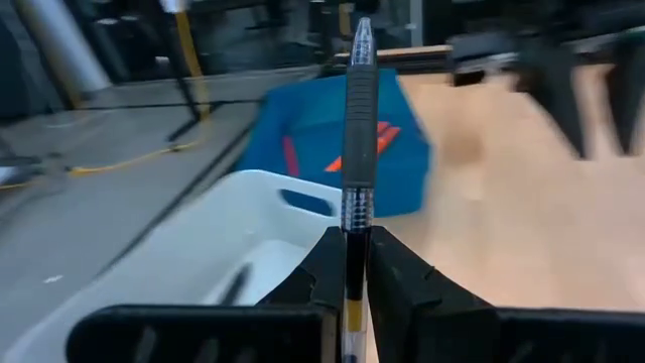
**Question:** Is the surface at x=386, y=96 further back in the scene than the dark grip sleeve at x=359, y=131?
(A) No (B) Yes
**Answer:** (B)

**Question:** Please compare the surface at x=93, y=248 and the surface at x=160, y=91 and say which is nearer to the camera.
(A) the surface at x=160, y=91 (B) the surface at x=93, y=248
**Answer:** (B)

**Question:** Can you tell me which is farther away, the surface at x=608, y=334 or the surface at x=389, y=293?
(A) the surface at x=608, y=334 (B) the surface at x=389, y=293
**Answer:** (B)

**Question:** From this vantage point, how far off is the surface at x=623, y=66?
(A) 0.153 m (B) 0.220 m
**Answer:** (B)

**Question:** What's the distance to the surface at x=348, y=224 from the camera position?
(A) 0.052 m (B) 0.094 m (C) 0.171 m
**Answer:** (B)

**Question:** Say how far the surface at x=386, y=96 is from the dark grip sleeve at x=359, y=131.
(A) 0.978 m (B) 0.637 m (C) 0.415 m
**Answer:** (C)

